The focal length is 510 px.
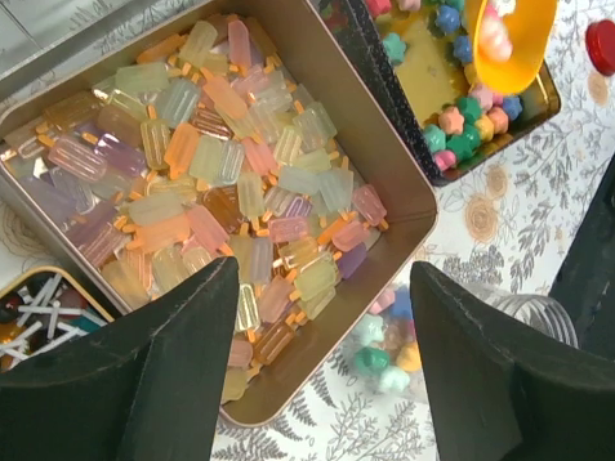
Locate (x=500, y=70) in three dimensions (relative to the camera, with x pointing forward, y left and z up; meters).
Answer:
(0.278, -0.109, 0.091)

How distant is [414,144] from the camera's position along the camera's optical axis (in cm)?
32.7

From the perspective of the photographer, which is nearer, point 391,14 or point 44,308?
point 44,308

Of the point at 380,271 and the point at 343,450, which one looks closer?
the point at 380,271

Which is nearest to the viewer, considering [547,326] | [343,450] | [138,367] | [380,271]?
[138,367]

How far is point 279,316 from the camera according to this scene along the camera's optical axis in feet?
1.02

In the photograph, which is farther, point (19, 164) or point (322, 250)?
point (322, 250)

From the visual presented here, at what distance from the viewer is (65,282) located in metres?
0.23

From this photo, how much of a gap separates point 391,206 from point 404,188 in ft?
0.08

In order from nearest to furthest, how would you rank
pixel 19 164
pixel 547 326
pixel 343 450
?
pixel 19 164
pixel 547 326
pixel 343 450

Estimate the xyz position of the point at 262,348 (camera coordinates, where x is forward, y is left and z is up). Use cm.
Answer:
(30.2, 2.6, -6.9)

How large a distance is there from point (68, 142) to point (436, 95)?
274 millimetres

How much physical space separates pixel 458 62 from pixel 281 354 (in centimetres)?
28.3

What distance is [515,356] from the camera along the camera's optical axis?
78 millimetres

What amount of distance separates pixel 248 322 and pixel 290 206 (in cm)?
7.6

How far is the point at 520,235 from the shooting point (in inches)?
17.61

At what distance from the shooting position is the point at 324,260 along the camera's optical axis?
325 millimetres

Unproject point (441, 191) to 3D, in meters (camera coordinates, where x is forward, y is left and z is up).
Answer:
(0.402, -0.108, 0.032)

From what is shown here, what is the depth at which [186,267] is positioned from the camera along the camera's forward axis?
0.28 m

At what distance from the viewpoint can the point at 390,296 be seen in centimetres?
33.9

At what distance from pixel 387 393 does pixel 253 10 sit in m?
0.26

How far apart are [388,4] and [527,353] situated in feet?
1.13

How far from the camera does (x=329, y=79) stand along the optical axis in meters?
0.31
